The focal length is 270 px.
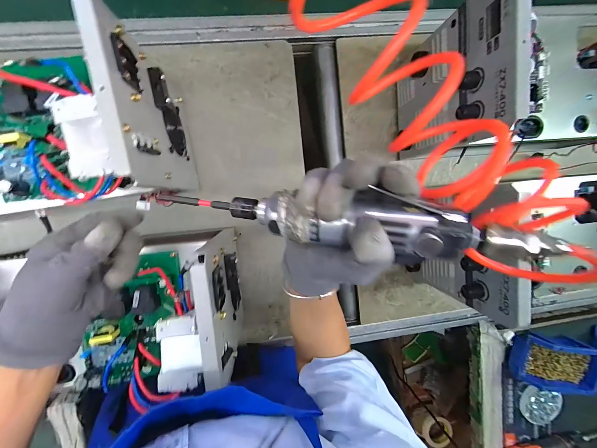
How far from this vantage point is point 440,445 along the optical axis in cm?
100.8

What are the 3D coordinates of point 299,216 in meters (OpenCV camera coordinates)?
(0.000, -0.005, 0.207)

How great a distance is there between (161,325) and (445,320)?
57.1 centimetres

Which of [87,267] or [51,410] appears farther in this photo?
[51,410]

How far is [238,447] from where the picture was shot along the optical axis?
222 mm

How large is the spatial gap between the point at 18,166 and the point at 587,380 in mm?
1085

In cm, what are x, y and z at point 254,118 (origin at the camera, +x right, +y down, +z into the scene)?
(-8.7, -21.0, 54.0)

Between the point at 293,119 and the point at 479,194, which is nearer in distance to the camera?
the point at 479,194

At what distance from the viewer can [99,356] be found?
0.35 m

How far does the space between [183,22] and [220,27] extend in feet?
0.22

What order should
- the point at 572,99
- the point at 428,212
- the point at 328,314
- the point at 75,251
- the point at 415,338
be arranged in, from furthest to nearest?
the point at 415,338
the point at 572,99
the point at 328,314
the point at 75,251
the point at 428,212

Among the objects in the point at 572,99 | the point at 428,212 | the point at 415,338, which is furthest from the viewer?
the point at 415,338

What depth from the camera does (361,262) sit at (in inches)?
7.31

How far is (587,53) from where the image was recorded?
50.0 cm

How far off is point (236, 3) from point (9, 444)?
0.67m

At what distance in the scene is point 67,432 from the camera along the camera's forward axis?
0.52 meters

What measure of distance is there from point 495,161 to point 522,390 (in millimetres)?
725

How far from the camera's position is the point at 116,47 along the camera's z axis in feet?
0.90

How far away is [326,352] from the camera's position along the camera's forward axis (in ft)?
1.10

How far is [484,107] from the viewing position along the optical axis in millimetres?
344

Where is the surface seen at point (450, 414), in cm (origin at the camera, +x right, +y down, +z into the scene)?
(56.0, 70.0, 100.1)

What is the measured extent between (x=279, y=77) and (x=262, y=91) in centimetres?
4.3

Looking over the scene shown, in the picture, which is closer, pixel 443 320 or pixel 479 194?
pixel 479 194
